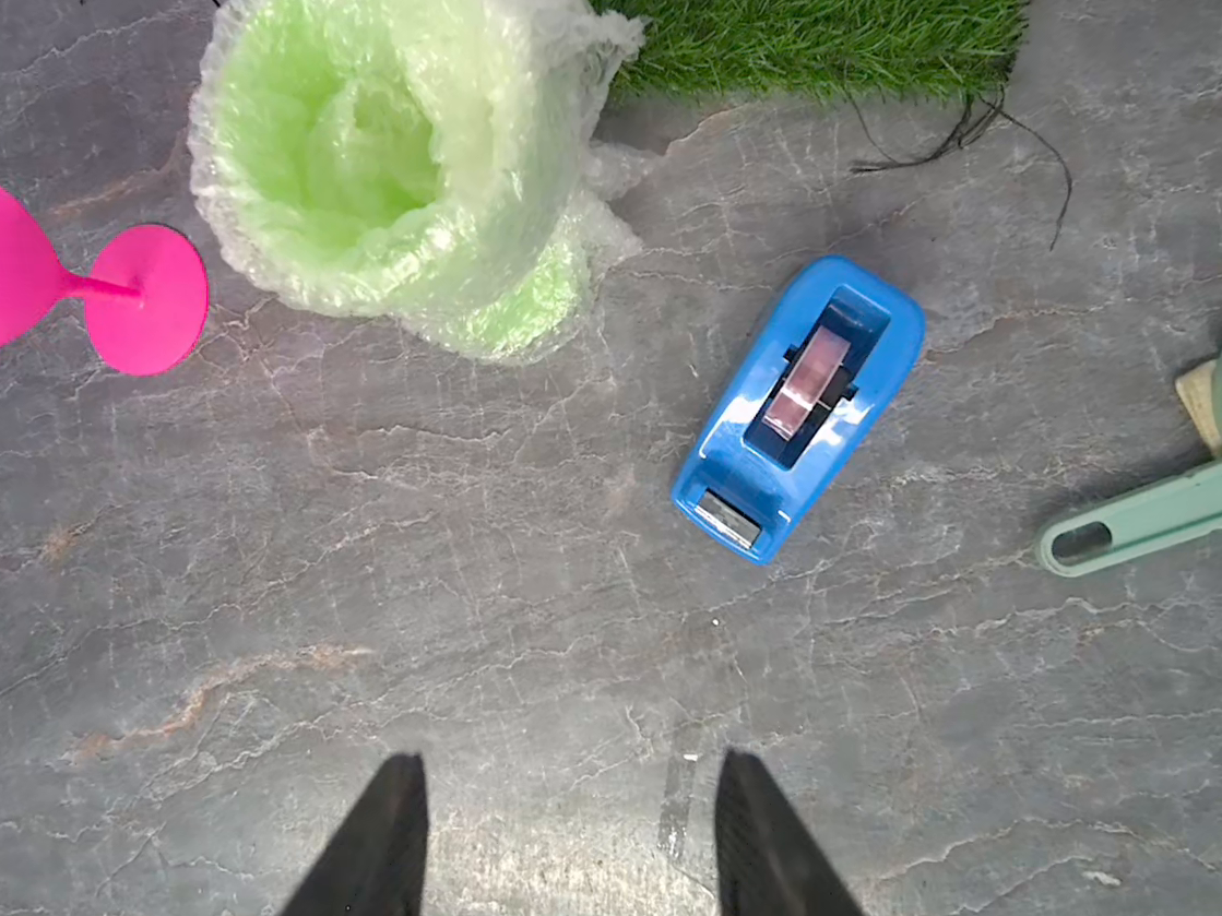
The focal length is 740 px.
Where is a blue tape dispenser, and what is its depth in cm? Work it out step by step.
Location: (838, 346)
Edge pixels: (714, 536), (881, 281)
Size in the image = sqrt((881 - 714)^2 + (536 - 281)^2) = 305 px
True size ≈ 11.1 cm
Distance from the camera = focal length * true size / size in the image = 740 * 11.1 / 305 = 26.9 cm
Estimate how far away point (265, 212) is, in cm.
19.1
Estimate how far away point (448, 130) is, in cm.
19.4
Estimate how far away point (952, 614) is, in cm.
31.1
